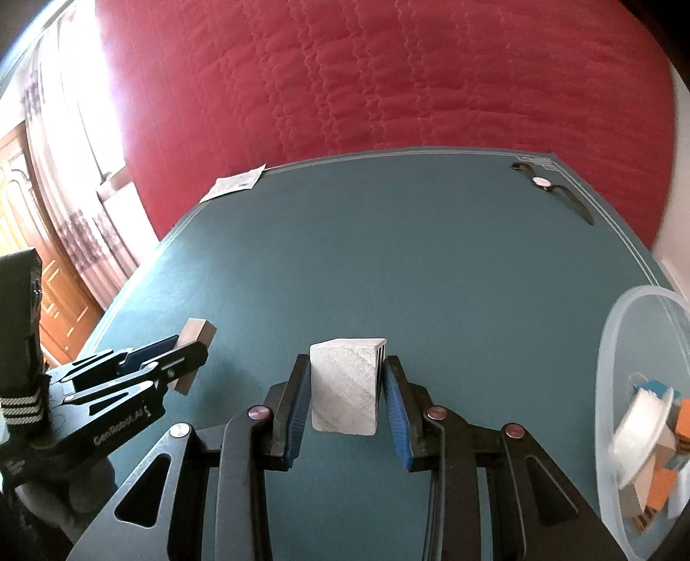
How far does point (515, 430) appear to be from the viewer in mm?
60

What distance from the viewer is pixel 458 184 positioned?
316mm

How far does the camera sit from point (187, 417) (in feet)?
0.524

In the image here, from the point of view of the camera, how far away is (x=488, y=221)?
248 millimetres

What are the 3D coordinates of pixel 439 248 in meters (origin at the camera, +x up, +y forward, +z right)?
(0.040, 0.233, 0.086)

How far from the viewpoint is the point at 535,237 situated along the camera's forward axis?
0.217 meters

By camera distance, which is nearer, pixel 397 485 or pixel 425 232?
pixel 397 485

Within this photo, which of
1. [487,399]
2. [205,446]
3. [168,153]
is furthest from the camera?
[168,153]

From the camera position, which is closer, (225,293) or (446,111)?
(225,293)

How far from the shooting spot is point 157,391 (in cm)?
10.2

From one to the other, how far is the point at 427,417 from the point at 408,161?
1.383 ft

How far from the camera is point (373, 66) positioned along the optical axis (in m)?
0.362

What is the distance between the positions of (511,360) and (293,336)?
0.157 meters

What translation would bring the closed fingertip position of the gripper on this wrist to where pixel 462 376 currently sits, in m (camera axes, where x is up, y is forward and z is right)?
(-0.016, 0.018, 0.071)

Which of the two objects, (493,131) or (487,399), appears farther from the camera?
(493,131)

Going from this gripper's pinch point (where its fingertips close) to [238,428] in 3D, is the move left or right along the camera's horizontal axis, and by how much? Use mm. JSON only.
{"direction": "left", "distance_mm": 32}

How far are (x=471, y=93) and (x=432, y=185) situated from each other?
0.261m

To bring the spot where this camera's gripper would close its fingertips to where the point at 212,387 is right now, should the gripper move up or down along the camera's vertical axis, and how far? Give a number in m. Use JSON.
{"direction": "down", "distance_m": 0.037}

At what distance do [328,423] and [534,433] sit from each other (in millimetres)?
118

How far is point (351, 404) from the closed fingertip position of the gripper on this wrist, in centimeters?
2.6

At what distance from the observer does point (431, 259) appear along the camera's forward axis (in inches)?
8.89

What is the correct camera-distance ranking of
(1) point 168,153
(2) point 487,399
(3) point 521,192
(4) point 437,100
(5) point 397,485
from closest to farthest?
(5) point 397,485 < (2) point 487,399 < (3) point 521,192 < (4) point 437,100 < (1) point 168,153

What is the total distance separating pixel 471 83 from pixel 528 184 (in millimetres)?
239

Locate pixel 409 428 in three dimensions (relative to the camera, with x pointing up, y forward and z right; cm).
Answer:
(-3.9, 6.8, 1.8)

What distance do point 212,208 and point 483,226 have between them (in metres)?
0.455

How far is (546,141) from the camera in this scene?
35.8 cm

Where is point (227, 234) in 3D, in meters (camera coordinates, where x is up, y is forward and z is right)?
(0.082, 0.345, -0.167)
